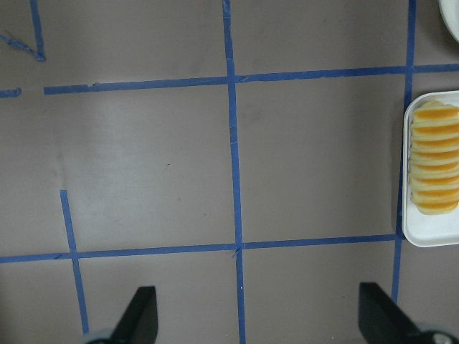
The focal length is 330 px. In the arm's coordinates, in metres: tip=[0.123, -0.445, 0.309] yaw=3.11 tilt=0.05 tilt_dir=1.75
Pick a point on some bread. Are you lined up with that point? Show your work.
Bread: pixel (434, 150)
Where the gripper would land: (237, 178)
Error right in the image ~ 0.250 m
Error up in the image ~ 0.037 m
Image right, in the arm's axes = (cos(yaw), sin(yaw)) = (cos(3.11), sin(3.11)) = (-1.000, 0.032)
Image up, in the arm's axes = (-sin(yaw), cos(yaw)) = (-0.032, -1.000)
Move = error right * image right + error up * image up = 0.250 * (-1.000, 0.032) + 0.037 * (-0.032, -1.000) = (-0.251, -0.029) m
New position = tip + move = (0.123, -0.445) + (-0.251, -0.029) = (-0.128, -0.474) m
Distance to move = sqrt((-0.251)**2 + (-0.029)**2) = 0.253 m
Lined up (within 0.02 m)? 0.253 >= 0.02, so no
